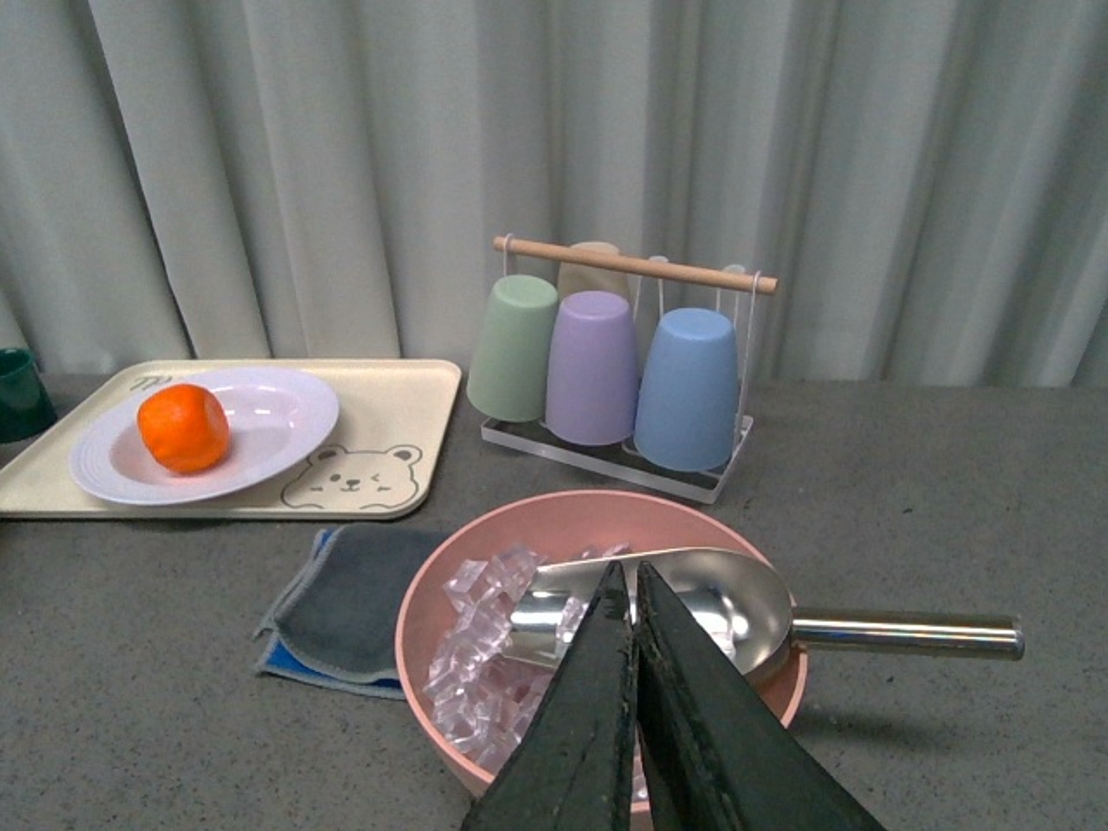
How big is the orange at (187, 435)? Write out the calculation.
Actual span ≈ 7.5 cm
Edge pixels: (164, 389), (204, 467)
Span in pixels = √((204 - 164)² + (467 - 389)²) = 88 px
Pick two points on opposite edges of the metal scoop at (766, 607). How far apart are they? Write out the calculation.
Actual span ≈ 5.6 cm
Edge pixels: (761, 680), (769, 566)
Span in pixels = √((769 - 761)² + (680 - 566)²) = 114 px
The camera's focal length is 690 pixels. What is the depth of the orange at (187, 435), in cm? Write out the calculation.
Distance = focal length × actual span / span in pixels = 690 × 7.5 / 88 = 58.8 cm
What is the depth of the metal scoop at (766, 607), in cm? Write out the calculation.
Distance = focal length × actual span / span in pixels = 690 × 5.6 / 114 = 33.9 cm
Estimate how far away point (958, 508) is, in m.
0.568
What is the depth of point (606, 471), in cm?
60.7
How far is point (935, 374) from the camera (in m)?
0.780
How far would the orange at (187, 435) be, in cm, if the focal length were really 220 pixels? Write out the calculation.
Distance = focal length × actual span / span in pixels = 220 × 7.5 / 88 = 18.8 cm
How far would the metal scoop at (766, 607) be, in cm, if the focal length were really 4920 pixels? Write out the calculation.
Distance = focal length × actual span / span in pixels = 4920 × 5.6 / 114 = 241.7 cm
